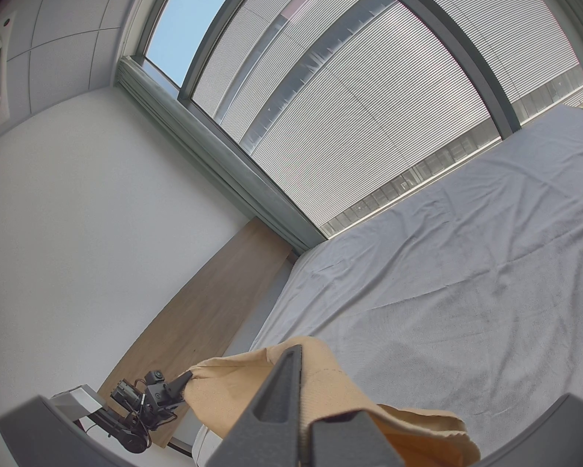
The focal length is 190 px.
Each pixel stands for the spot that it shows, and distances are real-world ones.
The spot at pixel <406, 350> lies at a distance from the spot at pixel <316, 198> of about 1.11 m.
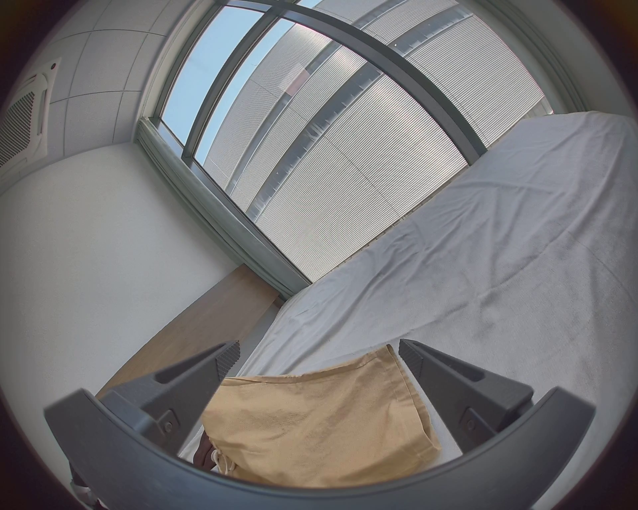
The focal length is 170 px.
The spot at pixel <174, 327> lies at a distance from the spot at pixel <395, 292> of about 1.11 m.
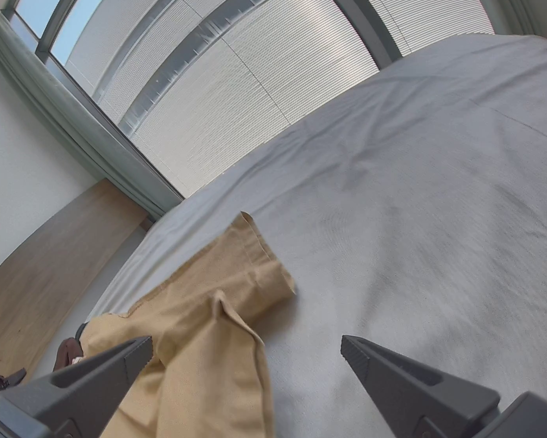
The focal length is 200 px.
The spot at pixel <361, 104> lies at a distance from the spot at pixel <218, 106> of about 0.75 m.
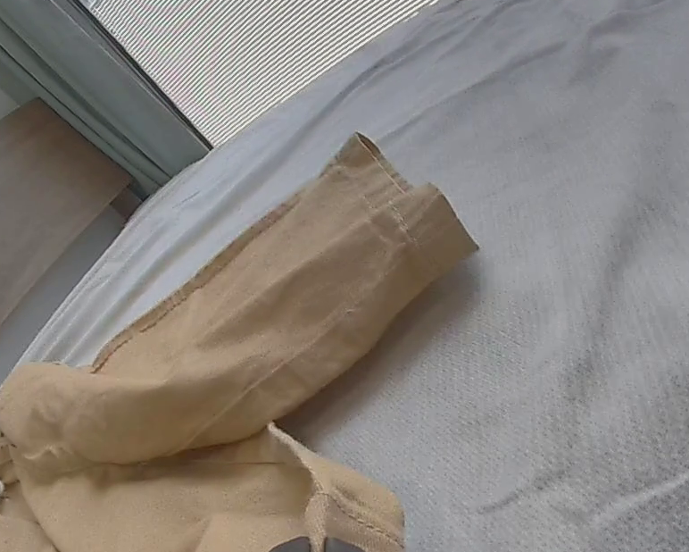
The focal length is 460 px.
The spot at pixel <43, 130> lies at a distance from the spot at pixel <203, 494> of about 1.36 m.
